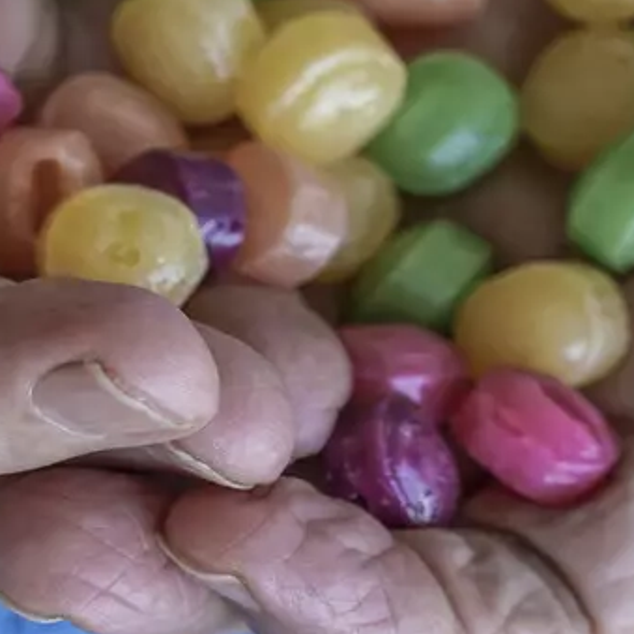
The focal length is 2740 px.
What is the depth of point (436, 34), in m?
0.337
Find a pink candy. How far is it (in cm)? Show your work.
Position in the image: (535, 436)
Endpoints: (459, 401), (608, 472)
Size in pixels = √((608 − 459)² + (472 − 401)²) = 165 px
Actual size ≈ 1.8 cm
Depth = focal length × actual size ÷ size in pixels = 2740 × 1.8 ÷ 165 = 29.9 cm
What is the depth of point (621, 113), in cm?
31.9
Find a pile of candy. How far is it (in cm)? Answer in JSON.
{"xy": [346, 100], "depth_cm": 31.0}
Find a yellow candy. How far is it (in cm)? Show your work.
Position in the image: (320, 86)
Endpoints: (242, 120), (399, 57)
Size in pixels = √((399 − 242)² + (120 − 57)²) = 169 px
Actual size ≈ 1.9 cm
Depth = focal length × actual size ÷ size in pixels = 2740 × 1.9 ÷ 169 = 30.8 cm
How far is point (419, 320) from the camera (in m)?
0.312
